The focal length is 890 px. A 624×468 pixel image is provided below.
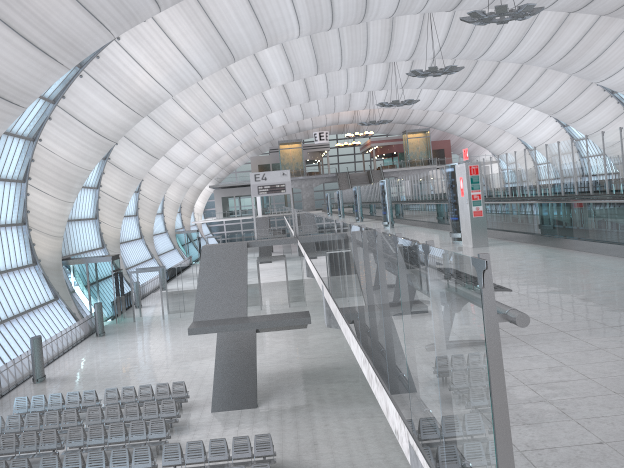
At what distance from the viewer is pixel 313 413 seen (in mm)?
26616

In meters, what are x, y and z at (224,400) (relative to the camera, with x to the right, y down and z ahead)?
(-2.78, 5.28, 28.52)

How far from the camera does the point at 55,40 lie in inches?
1174

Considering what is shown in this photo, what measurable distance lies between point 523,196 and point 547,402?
66.0 ft

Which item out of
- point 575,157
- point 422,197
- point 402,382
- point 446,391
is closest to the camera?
point 446,391

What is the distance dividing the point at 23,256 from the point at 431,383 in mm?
45571

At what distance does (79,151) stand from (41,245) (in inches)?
220

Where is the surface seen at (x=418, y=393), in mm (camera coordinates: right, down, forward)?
(520, 777, 4370)

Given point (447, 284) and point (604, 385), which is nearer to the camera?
point (447, 284)

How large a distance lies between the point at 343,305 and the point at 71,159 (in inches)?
1605

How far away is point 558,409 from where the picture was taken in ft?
16.4

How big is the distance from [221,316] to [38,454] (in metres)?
6.96

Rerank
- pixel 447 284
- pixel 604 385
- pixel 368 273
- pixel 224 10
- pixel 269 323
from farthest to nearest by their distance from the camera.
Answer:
pixel 224 10, pixel 269 323, pixel 368 273, pixel 604 385, pixel 447 284

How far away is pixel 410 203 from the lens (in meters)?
35.5

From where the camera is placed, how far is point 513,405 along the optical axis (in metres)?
5.18

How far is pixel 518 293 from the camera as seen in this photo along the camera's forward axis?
10.4 m

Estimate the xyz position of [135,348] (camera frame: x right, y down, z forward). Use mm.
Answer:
(-8460, 5471, 42928)

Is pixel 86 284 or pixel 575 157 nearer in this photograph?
pixel 575 157

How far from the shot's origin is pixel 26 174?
46.0 meters

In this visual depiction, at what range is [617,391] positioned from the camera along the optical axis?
17.4 feet

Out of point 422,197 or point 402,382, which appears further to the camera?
point 422,197

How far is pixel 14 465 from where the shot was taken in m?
21.0

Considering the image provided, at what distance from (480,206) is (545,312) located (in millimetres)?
10340
